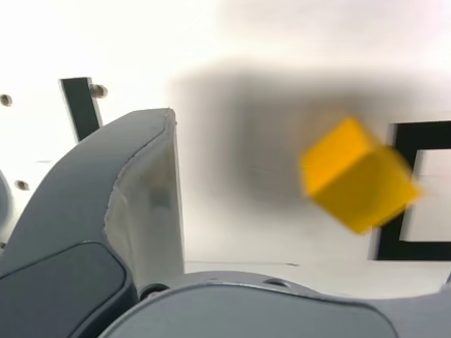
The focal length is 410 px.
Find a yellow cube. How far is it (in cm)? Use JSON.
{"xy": [354, 175], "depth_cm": 20.1}
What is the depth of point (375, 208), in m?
0.208
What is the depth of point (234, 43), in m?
0.219
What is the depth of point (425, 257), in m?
0.271
